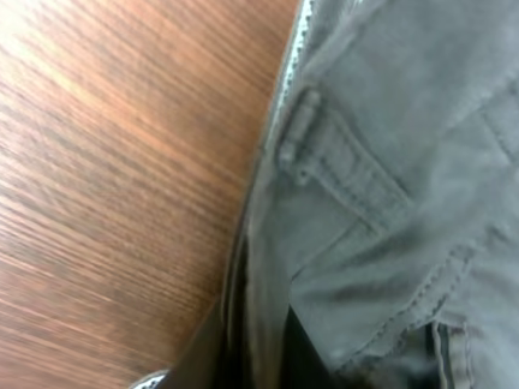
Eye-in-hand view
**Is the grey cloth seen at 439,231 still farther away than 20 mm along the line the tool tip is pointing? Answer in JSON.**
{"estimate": true}

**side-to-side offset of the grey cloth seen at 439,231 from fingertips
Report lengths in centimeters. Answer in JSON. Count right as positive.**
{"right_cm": 6.8}

